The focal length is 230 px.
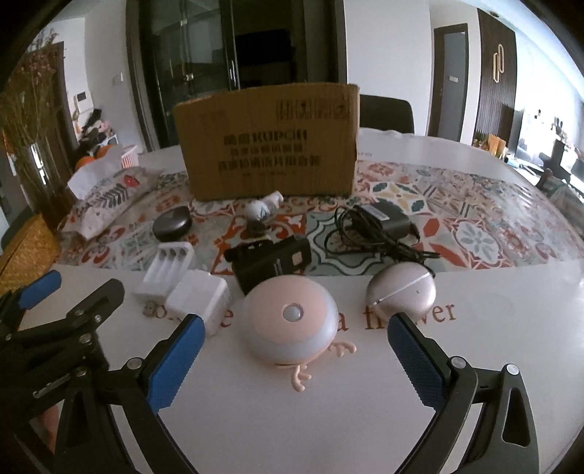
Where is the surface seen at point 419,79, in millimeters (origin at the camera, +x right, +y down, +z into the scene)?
(833, -1153, 1005)

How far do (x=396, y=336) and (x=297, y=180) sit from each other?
8.93 inches

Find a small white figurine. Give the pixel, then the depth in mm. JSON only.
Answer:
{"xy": [260, 210], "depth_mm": 253}

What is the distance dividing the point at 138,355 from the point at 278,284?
143mm

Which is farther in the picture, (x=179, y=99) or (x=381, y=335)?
(x=179, y=99)

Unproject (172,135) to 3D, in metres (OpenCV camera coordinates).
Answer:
(-1.005, -0.952, 1.465)

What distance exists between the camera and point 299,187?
0.285 metres

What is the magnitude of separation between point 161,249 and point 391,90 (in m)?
1.581

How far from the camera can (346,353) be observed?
5.85 inches

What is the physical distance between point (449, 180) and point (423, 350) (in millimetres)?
411

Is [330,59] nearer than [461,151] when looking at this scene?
No

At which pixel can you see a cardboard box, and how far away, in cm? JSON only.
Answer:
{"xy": [267, 143], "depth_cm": 24.4}

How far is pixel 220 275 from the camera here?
209 mm

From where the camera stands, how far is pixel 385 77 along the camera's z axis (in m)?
1.042

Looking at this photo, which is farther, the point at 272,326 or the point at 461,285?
the point at 461,285

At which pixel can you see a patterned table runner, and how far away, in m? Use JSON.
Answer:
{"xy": [457, 215], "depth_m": 0.263}

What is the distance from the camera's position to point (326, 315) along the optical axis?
141mm

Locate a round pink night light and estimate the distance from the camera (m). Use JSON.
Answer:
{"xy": [289, 321], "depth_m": 0.135}

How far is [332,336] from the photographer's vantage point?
14.0 centimetres

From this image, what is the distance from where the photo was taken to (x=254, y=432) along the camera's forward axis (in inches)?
4.30

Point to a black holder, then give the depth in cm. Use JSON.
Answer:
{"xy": [271, 264], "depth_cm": 18.7}

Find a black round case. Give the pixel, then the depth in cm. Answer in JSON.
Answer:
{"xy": [172, 222], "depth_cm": 24.1}

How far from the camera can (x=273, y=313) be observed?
140mm
